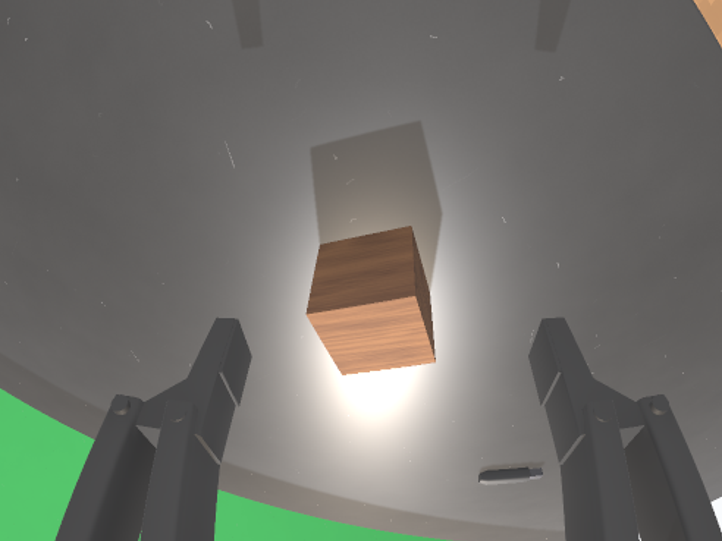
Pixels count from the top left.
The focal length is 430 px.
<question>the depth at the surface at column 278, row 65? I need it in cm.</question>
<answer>About 11.6 centimetres.</answer>
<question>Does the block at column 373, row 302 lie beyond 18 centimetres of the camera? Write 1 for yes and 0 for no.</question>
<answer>0</answer>
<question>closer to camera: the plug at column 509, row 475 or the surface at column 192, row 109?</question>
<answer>Should be the surface at column 192, row 109.</answer>
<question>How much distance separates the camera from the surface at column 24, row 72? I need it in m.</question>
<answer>Approximately 0.113 metres.</answer>
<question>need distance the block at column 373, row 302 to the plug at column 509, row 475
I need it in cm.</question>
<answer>Just about 25.7 centimetres.</answer>
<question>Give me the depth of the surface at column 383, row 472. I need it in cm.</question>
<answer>I'd say 31.5 centimetres.</answer>
